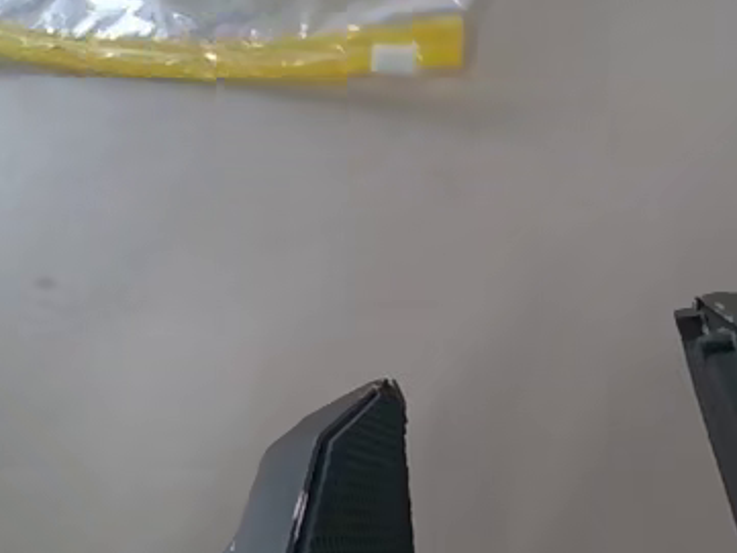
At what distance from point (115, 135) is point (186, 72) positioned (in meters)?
0.02

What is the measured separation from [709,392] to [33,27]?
204 millimetres

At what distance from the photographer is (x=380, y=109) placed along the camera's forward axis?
170 millimetres

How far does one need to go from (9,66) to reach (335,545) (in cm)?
18.5

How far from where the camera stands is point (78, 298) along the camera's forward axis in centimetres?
16.8

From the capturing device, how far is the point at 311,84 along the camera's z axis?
179mm

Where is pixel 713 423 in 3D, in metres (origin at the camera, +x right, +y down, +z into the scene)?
(0.033, 0.014, 0.073)

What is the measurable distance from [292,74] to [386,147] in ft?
0.11

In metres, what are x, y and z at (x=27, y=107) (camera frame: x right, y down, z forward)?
(-0.081, -0.041, 0.206)

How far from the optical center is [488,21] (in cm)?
17.4

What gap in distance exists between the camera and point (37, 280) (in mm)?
175

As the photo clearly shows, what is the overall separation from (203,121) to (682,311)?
127 mm

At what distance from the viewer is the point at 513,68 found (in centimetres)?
16.5

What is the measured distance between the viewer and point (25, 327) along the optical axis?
0.17 meters

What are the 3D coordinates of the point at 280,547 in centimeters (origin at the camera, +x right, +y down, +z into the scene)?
(-0.7, 2.3, 6.8)

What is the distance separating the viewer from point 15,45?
21.9 centimetres

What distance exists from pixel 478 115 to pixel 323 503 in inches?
4.17

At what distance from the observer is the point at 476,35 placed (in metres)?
0.17
